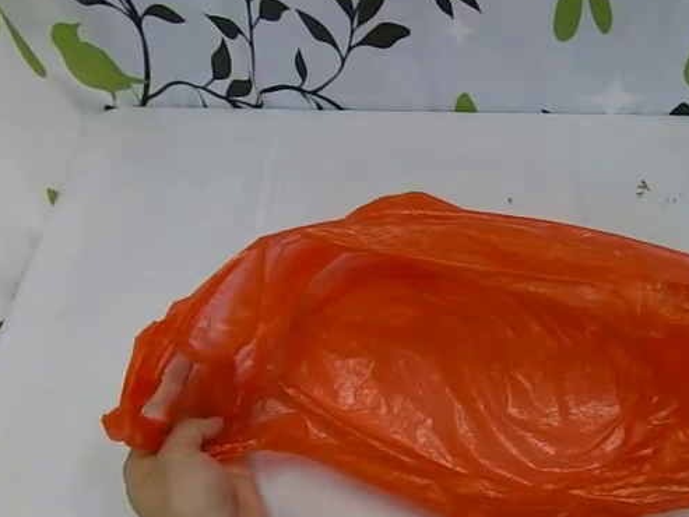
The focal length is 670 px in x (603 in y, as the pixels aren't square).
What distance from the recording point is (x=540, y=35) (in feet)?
1.842

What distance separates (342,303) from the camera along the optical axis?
0.540m

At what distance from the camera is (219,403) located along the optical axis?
0.456 m

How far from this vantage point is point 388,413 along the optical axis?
0.487 metres

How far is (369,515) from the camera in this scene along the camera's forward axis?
0.443 metres

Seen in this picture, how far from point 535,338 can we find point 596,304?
125 millimetres

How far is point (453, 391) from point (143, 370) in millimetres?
217

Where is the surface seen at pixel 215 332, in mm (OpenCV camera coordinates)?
(-69, 46, 387)

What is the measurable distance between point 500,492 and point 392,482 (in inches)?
2.83

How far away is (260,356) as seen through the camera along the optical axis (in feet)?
1.626

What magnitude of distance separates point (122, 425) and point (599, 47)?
0.483 metres

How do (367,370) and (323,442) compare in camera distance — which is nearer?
(323,442)

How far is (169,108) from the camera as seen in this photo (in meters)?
0.719

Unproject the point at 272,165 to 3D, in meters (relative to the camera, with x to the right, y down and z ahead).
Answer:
(-0.063, -0.094, 0.656)

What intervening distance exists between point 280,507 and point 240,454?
0.061 meters

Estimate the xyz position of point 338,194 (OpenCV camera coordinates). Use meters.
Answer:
(-0.003, -0.063, 0.623)

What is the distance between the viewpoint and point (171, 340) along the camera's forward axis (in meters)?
0.371

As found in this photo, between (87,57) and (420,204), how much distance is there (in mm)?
362

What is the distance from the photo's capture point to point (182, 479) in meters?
0.387
